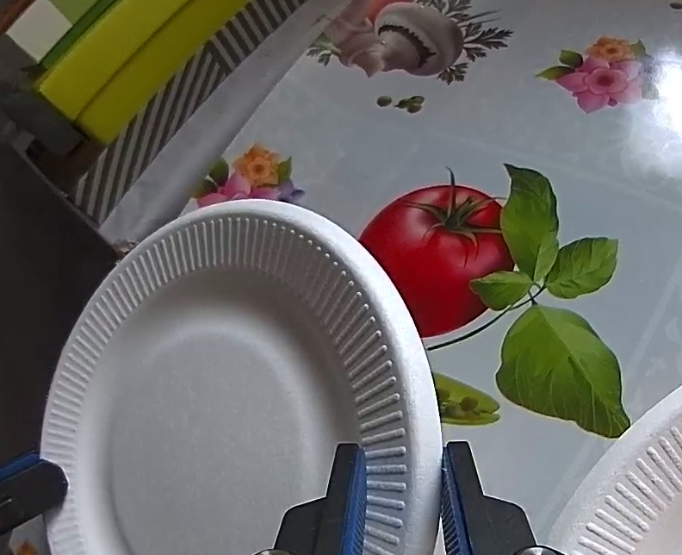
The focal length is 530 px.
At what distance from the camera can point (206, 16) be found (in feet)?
1.161

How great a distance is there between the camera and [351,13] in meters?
0.269

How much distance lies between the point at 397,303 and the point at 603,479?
7.2cm

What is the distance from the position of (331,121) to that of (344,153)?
23 millimetres

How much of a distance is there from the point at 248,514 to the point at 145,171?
29.6 cm

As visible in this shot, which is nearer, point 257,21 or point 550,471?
point 550,471

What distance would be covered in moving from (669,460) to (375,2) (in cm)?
26.7

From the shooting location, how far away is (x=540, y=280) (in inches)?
6.80

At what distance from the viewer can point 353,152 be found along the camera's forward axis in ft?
0.836

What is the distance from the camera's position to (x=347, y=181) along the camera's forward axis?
245mm

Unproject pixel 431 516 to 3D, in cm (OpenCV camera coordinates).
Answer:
(2.0, 5.3, 10.8)

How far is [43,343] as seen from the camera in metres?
0.963

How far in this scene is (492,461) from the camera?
0.151 m

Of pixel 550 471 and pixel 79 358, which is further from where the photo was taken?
pixel 79 358

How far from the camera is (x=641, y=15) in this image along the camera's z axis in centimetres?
21.7

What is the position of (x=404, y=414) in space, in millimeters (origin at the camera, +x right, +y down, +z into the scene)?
(14, 31, 118)

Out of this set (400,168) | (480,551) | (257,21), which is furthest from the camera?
(257,21)

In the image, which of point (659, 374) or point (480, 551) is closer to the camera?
point (480, 551)

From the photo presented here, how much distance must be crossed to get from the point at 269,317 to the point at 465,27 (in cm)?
20.3

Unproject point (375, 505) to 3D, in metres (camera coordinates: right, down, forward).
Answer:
(0.007, 0.053, 0.115)

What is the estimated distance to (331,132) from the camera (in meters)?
0.264

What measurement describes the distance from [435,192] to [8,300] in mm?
970

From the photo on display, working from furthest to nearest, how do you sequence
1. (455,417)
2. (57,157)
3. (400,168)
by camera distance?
1. (57,157)
2. (400,168)
3. (455,417)
